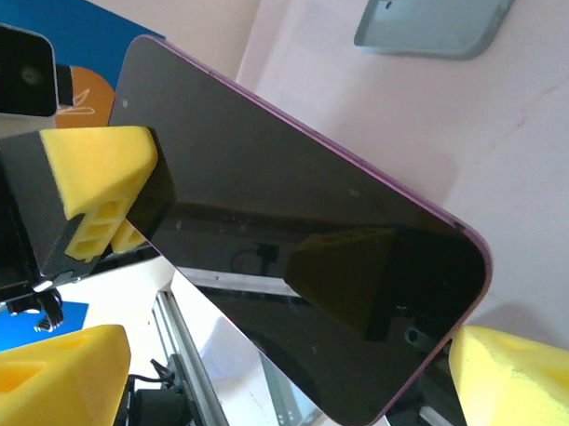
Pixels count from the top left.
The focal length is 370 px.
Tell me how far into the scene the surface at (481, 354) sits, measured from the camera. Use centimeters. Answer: 8.0 centimeters
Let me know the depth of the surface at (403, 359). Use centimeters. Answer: 9.1 centimeters
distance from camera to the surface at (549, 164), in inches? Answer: 7.3 inches
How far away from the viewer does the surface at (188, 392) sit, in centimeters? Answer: 49.0 centimeters
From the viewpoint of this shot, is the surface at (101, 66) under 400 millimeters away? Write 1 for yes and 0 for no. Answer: 0
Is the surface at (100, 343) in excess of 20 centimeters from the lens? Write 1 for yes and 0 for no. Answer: 0
